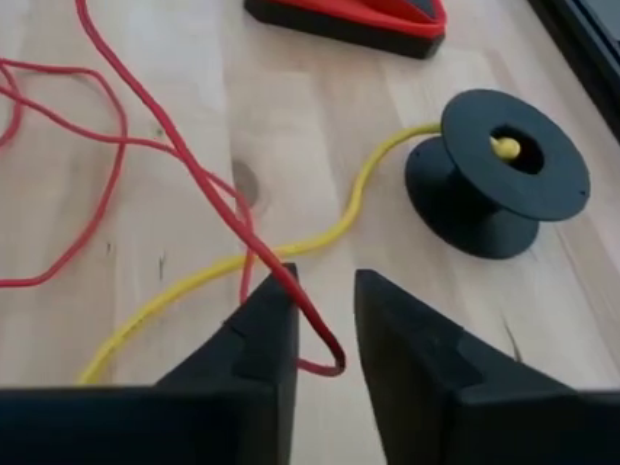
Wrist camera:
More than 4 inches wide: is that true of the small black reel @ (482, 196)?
nope

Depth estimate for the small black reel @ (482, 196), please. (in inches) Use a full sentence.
The range from the camera to the small black reel @ (482, 196) is 6.9 inches.

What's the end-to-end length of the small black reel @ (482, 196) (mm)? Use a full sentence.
At full length, the small black reel @ (482, 196) measures close to 72 millimetres.

